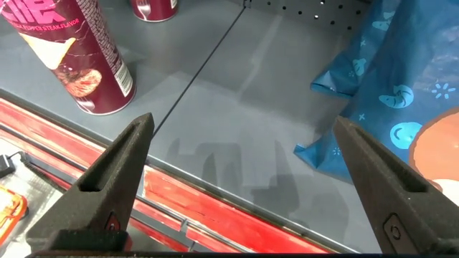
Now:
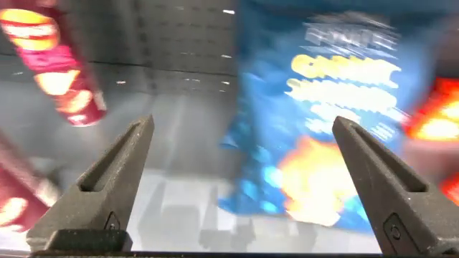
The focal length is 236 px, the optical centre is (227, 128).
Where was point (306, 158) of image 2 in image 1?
out of view
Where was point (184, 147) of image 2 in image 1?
[269, 76]
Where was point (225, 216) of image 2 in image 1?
[301, 167]
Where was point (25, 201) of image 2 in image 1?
[100, 77]
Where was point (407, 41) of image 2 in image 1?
out of view
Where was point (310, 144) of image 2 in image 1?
out of view
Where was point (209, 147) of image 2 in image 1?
[298, 84]
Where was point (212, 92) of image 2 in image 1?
[318, 18]
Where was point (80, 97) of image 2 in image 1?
out of view
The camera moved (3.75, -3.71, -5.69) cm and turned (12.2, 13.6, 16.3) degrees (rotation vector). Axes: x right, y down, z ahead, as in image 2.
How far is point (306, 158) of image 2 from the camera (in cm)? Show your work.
In image 1: out of view, so can't triangulate
Depth ~ 24.3 cm
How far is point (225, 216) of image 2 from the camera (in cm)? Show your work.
In image 1: (301, 167)
Lens distortion: small
With the camera's turn undone = (301, 167) rotated by (-12.2, -13.6, -16.3) degrees = (260, 202)
Shift in x = 260 - 225 = 35 px
Pixels from centre = 260 - 227 = 33 px
Depth = (focal length * move right - pixels from centre * move ahead) / shift = (236 * 3.75 - 33 * (-5.69)) / 35 = (885 - (-187.77)) / 35 = 1072.77 / 35 = 30.7 cm
